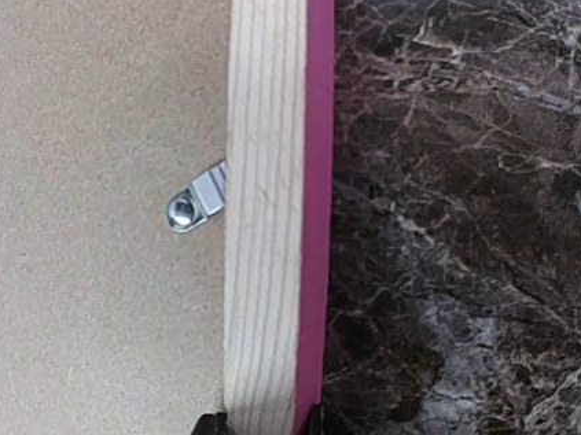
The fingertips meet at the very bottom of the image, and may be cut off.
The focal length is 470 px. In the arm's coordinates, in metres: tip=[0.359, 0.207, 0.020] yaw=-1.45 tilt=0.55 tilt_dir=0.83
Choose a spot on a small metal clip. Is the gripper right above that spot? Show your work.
Small metal clip: pixel (198, 203)
Going straight down, the gripper lands at: (279, 418)
Gap right in the image ≈ -0.016 m
Gap up in the image ≈ 0.049 m
Image right, in the arm's axes = (cos(yaw), sin(yaw)) = (cos(-1.45), sin(-1.45)) = (0.121, -0.993)
Image up, in the arm's axes = (-sin(yaw), cos(yaw)) = (0.993, 0.121)
Move = gap right × image right + gap up × image up = -0.016 × (0.121, -0.993) + 0.049 × (0.993, 0.121) = (0.047, 0.022) m
Target = tip + move = (0.359, 0.207) + (0.047, 0.022) = (0.406, 0.229) m
Distance to move = √(0.047² + 0.022²) = 0.052 m
Lined up (within 0.02 m)? 0.052 ≥ 0.02, so no
